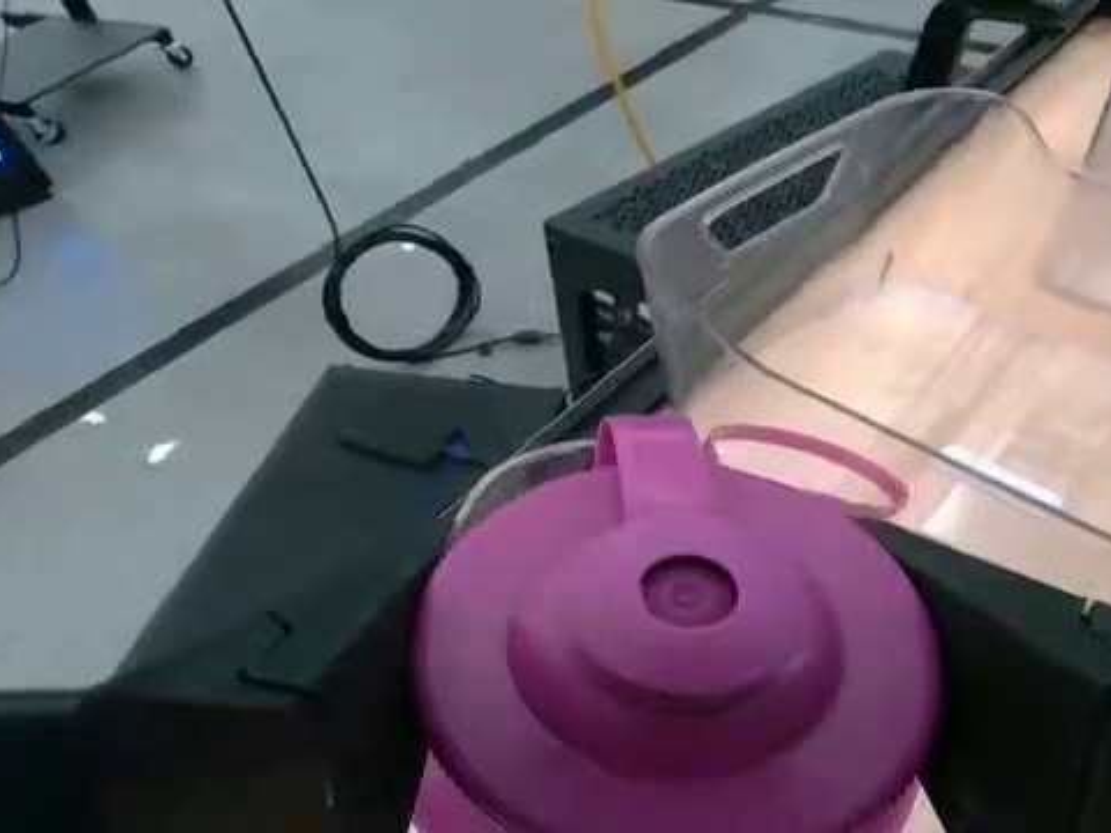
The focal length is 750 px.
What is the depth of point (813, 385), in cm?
28.7
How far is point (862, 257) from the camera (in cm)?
33.2
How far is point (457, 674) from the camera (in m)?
0.076
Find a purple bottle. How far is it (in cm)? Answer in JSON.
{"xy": [679, 667], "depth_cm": 6.9}
